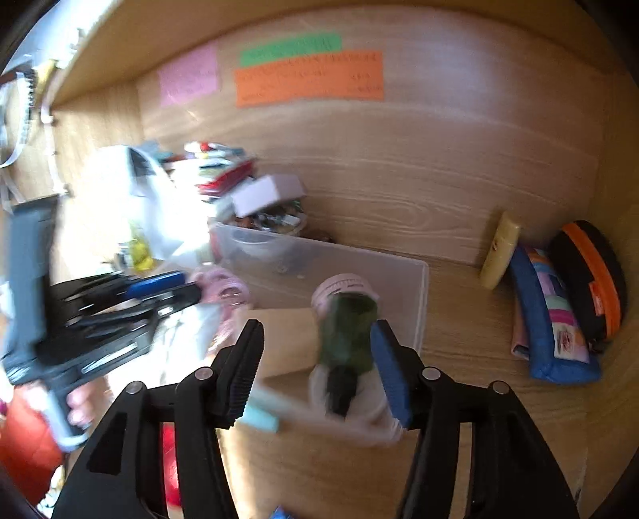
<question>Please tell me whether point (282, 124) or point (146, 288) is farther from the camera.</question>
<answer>point (282, 124)</answer>
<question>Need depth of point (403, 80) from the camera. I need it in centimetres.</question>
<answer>21.1</answer>
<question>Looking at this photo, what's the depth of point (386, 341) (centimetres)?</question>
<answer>9.5</answer>
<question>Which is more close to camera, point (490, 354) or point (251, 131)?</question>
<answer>point (490, 354)</answer>
